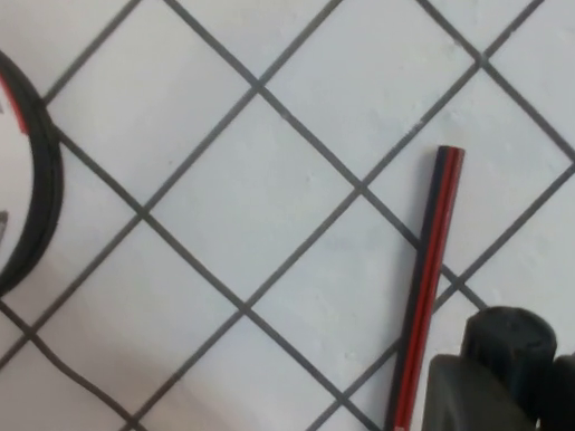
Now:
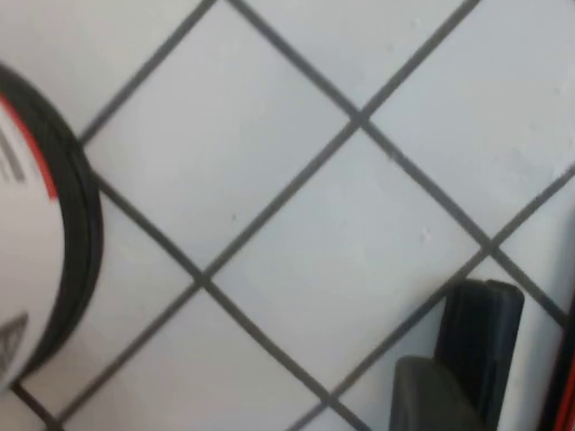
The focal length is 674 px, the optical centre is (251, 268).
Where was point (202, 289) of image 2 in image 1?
[143, 221]
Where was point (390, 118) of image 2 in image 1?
[280, 86]
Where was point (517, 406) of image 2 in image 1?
[385, 310]
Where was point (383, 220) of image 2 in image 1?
[280, 165]
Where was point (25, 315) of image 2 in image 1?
[6, 213]
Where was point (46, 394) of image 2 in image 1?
[22, 308]
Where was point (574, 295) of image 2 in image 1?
[423, 223]
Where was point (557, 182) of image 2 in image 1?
[407, 137]
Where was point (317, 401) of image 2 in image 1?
[236, 310]
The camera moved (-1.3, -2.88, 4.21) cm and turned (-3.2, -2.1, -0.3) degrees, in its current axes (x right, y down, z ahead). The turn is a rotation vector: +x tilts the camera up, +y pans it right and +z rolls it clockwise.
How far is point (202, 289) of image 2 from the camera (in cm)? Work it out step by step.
Match in image 1: (143, 221)
Lens distortion: small
Corrected for the turn = (143, 221) rotated by (3.2, 2.1, 0.3) degrees = (168, 183)
Shift in y = 183 − 289 = -106 px
Pixels from centre = 183 − 268 = -85 px
Depth = (focal length × move down − pixels from centre × move ahead) ÷ shift = (674 × (-2.88) − (-85) × 4.21) ÷ (-106) = (-1941.12 − (-357.85)) ÷ (-106) = -1583.27 ÷ (-106) = 14.9 cm
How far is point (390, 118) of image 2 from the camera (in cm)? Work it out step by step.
Match in image 1: (280, 86)
Lens distortion: small
Corrected for the turn = (280, 86) rotated by (3.2, 2.1, 0.3) degrees = (307, 45)
Shift in x = 307 − 390 = -83 px
Pixels from centre = 307 − 251 = 56 px
Depth = (focal length × move right − pixels from centre × move ahead) ÷ shift = (674 × (-1.3) − 56 × 4.21) ÷ (-83) = (-876.2 − 235.76) ÷ (-83) = -1111.96 ÷ (-83) = 13.4 cm
